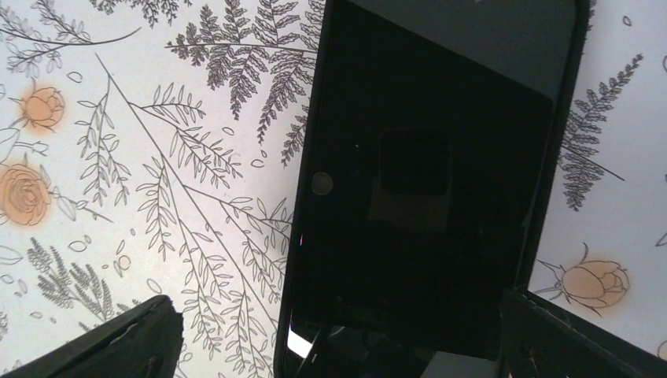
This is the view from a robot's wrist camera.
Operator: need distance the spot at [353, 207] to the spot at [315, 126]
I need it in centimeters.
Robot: 3.1
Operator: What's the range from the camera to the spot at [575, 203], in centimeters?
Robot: 10.7
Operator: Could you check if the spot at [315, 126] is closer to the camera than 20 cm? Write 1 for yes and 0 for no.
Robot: 1
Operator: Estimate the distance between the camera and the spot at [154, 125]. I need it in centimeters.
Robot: 13.2
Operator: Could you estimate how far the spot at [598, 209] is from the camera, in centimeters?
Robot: 10.6
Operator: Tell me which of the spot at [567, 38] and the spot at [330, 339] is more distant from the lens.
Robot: spot at [330, 339]
